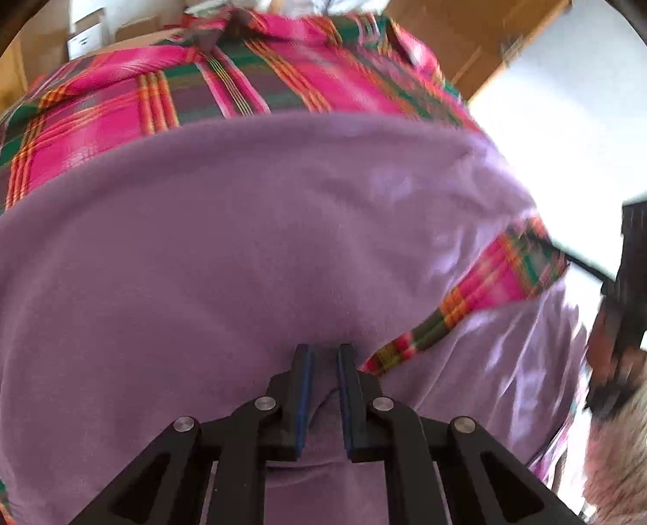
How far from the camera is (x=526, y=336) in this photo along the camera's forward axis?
17.7 cm

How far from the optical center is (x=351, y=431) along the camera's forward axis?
0.065 m

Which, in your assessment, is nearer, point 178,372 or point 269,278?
point 178,372

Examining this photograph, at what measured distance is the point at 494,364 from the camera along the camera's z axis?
6.09 inches

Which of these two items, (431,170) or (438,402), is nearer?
(438,402)

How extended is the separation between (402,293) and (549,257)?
0.978ft

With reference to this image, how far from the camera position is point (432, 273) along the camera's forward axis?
0.165 m

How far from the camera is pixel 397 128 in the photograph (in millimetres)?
214

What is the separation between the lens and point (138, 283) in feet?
0.340

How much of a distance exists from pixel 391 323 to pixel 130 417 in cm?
14.0

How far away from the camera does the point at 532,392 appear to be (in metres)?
0.165

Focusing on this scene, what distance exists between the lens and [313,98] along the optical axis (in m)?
0.223

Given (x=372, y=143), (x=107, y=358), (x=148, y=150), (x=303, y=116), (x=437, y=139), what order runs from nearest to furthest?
(x=107, y=358) → (x=148, y=150) → (x=303, y=116) → (x=372, y=143) → (x=437, y=139)

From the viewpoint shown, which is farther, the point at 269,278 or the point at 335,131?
the point at 335,131

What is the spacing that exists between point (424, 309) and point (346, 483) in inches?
4.29

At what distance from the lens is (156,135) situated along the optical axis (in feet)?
0.422

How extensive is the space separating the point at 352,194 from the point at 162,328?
13.5 cm

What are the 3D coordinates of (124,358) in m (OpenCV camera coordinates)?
(-0.088, 0.040, 0.087)

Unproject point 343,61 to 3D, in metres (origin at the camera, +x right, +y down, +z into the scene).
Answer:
(0.026, -0.281, 0.291)

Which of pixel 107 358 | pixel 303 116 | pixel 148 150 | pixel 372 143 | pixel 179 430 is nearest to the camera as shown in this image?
pixel 179 430

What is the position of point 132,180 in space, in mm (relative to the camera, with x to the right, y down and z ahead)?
(-113, -51, 122)

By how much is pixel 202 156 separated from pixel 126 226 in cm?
6.3

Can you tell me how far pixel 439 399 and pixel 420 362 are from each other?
0.029 m
